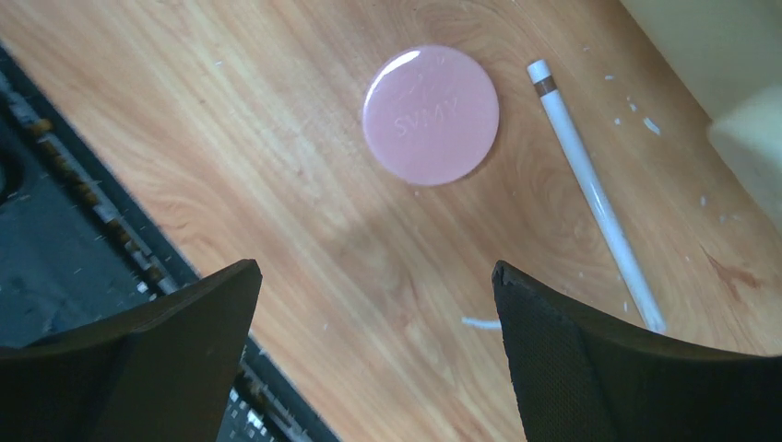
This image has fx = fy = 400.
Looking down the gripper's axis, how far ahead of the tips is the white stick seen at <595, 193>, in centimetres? 3.4 cm.
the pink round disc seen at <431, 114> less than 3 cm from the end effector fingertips No.
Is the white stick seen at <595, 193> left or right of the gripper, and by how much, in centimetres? 9.3 cm right.
